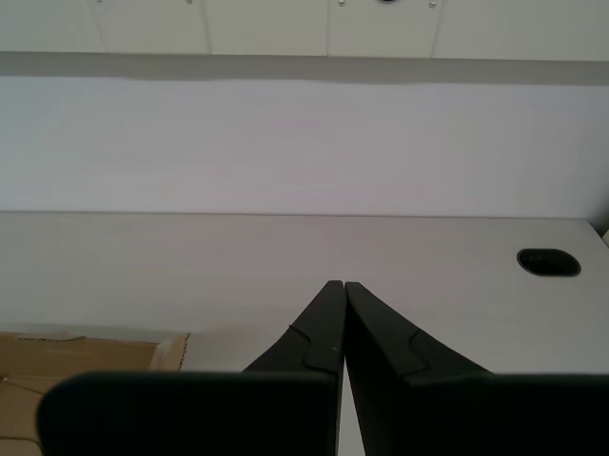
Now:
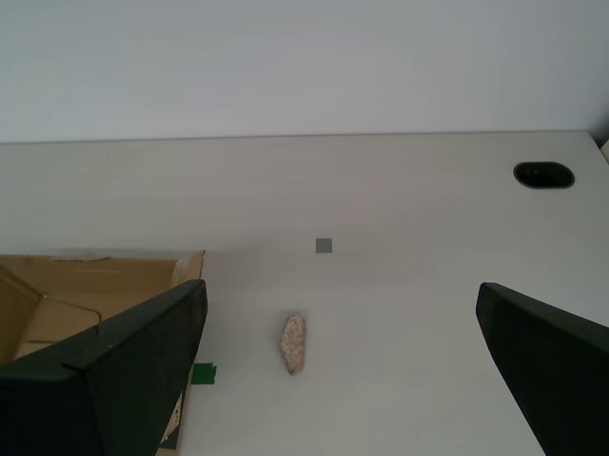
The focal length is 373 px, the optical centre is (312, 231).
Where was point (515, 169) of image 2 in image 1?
[518, 255]
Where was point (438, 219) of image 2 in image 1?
[441, 305]
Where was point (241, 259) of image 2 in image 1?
[229, 340]
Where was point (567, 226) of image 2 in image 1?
[579, 317]
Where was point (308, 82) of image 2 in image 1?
[311, 161]
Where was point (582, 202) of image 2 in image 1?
[591, 293]
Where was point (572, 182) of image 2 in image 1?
[578, 271]
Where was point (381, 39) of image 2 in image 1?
[382, 125]
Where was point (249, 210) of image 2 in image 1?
[243, 286]
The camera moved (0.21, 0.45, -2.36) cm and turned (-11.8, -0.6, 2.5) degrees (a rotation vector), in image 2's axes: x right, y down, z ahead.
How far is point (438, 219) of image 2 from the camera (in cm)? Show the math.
In image 1: (441, 305)
Lens distortion: small
Corrected for the turn = (441, 305) rotated by (11.8, 0.6, -2.5) degrees = (444, 222)
Parallax in x = 444 - 438 = 6 px, too small to triangulate
Depth by eye ≈ 58.0 cm
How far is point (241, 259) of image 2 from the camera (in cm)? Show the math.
In image 1: (229, 340)
Lens distortion: small
Corrected for the turn = (229, 340) rotated by (11.8, 0.6, -2.5) degrees = (239, 263)
Parallax in y = 263 - 259 = 4 px, too small to triangulate
Depth by eye ≈ 54.9 cm
